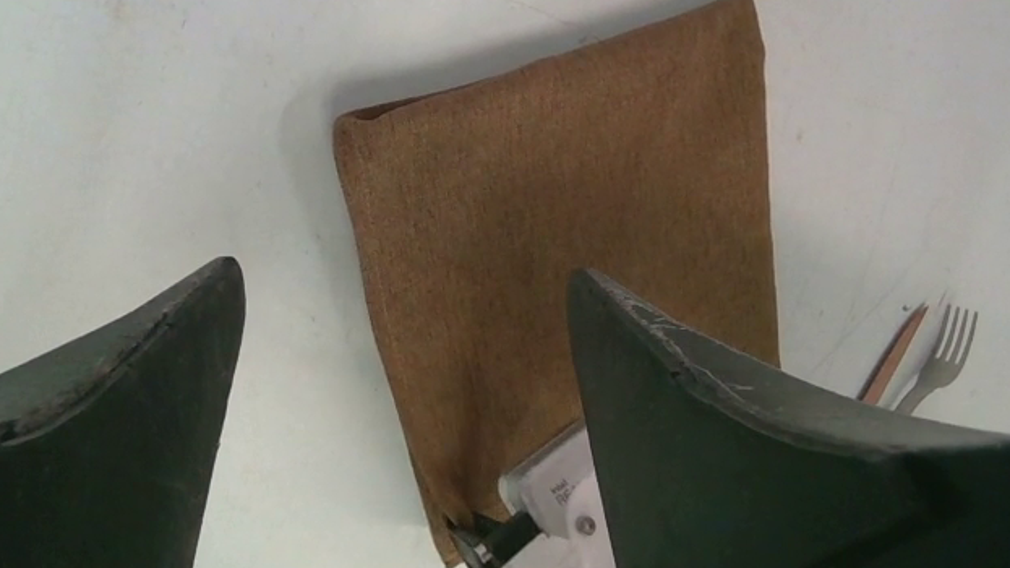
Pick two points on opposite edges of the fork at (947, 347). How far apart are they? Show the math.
Actual size ≈ 7.8 cm
Opposite edges: (923, 399), (966, 310)
Size in the image = √((966 - 923)² + (399 - 310)²) = 99 px
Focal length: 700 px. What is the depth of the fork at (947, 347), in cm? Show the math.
Distance = focal length · actual size / size in the image = 700 · 7.8 / 99 = 55.2 cm
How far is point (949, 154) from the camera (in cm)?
49.7
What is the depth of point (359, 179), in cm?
29.0
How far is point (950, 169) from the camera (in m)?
0.502
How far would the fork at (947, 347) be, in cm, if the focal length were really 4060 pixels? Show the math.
Distance = focal length · actual size / size in the image = 4060 · 7.8 / 99 = 319.9 cm
